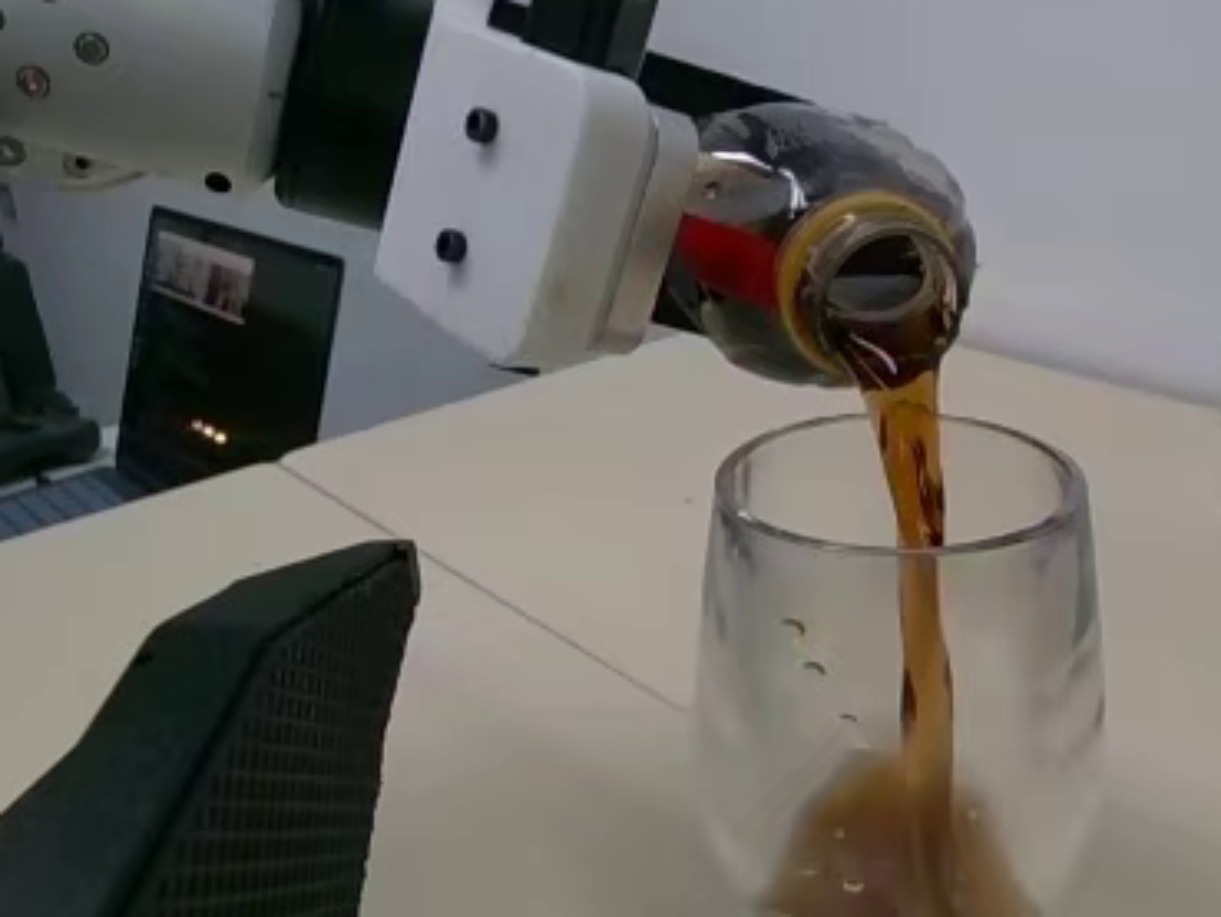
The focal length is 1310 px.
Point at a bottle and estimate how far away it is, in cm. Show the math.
Position in the image: (822, 226)
Opposite edges: (793, 384), (857, 116)
Size in pixels = sqrt((857 - 793)**2 + (384 - 116)**2) = 276 px
Physical size ~ 4.7 cm
Depth = focal length * physical size / size in pixels = 1310 * 4.7 / 276 = 22.3 cm
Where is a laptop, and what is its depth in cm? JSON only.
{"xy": [233, 306], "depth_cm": 95.1}
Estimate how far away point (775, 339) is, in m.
0.22
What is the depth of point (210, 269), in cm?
96.8
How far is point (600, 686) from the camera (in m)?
0.47
